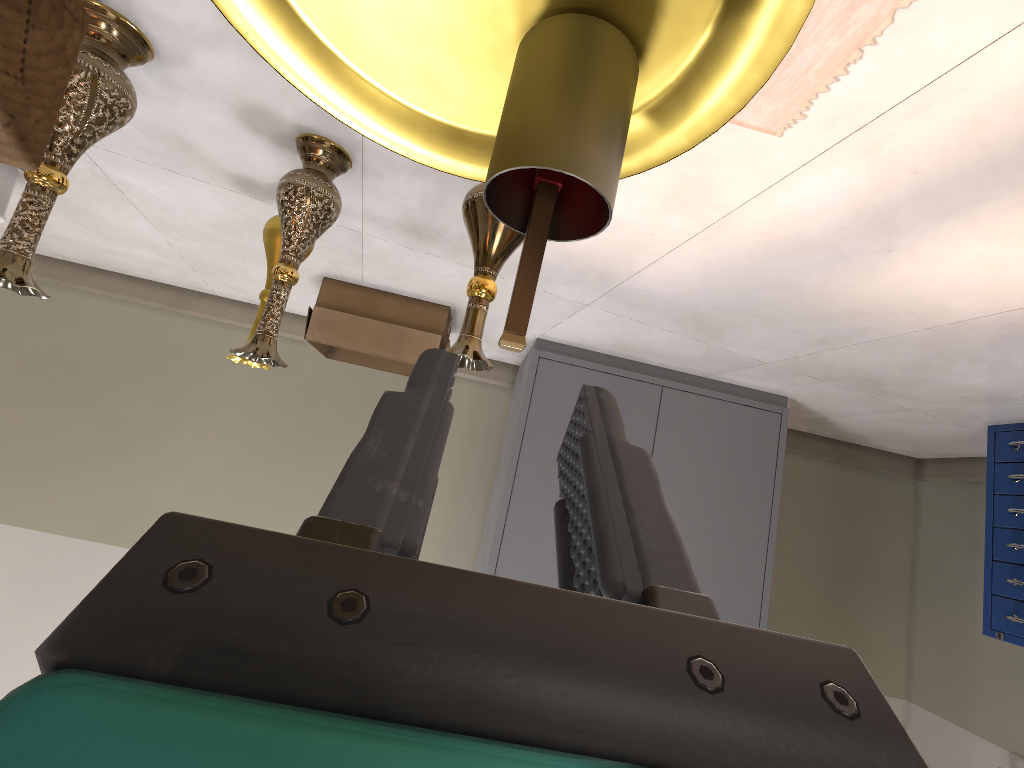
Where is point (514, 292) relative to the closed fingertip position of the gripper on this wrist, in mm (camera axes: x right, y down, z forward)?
(2, -45, 55)

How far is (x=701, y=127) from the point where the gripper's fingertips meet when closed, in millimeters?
155

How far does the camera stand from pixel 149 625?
5.0 centimetres

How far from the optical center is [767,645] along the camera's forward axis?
67mm

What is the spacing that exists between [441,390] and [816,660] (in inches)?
3.51

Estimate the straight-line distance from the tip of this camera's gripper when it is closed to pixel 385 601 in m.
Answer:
0.098

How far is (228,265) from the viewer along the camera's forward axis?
159.5 centimetres

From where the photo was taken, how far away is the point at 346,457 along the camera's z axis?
1.971m

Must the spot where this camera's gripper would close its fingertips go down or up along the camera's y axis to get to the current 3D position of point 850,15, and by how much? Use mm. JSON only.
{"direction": "up", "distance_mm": 347}

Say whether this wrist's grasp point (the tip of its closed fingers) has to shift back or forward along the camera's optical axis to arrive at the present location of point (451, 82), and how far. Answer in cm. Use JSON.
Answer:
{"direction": "forward", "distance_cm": 8.2}

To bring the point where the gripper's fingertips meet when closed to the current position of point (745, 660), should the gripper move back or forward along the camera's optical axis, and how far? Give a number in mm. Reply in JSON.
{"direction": "back", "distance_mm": 90}

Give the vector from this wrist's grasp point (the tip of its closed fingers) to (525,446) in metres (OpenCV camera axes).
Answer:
(0.043, 0.190, 1.428)

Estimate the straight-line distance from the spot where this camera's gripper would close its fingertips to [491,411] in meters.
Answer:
1.917

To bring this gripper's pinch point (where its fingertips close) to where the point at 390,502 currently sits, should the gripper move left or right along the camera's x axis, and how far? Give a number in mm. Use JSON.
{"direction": "left", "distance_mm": 20}

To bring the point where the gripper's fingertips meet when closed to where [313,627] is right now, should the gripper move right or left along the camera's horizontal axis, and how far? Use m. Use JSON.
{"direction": "left", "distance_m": 0.021}

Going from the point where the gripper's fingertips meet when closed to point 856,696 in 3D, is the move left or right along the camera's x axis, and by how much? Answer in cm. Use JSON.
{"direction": "right", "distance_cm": 4.4}

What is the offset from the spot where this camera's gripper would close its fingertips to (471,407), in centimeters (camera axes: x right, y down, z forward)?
(-16.6, 9.0, 190.6)

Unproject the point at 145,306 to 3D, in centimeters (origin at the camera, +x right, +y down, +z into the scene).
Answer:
(-145.6, -30.8, 198.6)

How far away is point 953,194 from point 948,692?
217.7 cm

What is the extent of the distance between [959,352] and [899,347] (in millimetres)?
110
